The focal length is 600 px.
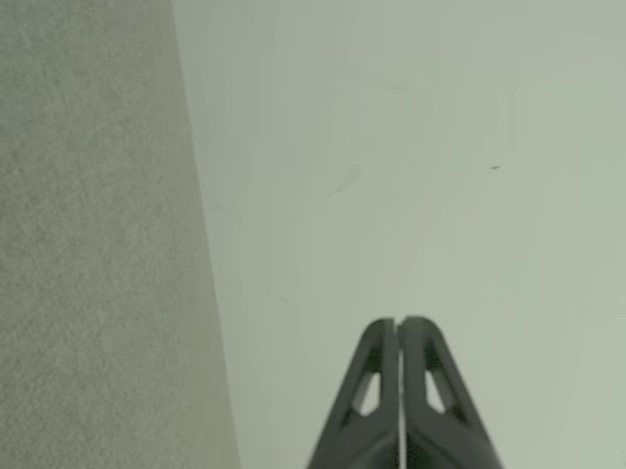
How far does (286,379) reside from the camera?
71.1 centimetres

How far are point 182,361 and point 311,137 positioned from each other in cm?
30.8

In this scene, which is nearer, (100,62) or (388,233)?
(100,62)

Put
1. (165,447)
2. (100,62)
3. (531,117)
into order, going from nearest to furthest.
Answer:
1. (100,62)
2. (165,447)
3. (531,117)

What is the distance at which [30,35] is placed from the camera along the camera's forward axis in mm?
192

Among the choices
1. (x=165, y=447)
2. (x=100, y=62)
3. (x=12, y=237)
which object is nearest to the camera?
(x=12, y=237)

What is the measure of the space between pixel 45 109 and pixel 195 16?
15.14 inches

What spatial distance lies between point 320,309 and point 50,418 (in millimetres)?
465

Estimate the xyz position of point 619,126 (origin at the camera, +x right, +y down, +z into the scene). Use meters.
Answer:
(0.277, -0.099, 0.508)

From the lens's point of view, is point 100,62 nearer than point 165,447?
Yes

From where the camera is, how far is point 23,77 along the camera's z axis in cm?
18.9

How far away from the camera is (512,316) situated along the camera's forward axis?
610 mm

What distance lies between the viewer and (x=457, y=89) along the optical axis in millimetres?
529

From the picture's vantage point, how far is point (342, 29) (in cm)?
53.0

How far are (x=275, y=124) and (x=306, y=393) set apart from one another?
0.33 meters

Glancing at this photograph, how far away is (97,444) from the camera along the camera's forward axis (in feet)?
0.78

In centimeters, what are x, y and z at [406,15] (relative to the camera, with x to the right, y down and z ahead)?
(8.2, -19.3, 51.2)

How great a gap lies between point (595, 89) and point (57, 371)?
0.48 m

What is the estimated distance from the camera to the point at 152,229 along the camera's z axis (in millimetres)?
282

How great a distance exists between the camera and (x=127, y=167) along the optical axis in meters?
0.25

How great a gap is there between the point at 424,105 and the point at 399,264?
16.8 cm

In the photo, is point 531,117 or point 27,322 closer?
point 27,322

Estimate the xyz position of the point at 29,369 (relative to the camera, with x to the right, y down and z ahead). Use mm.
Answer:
(-88, 42, 194)
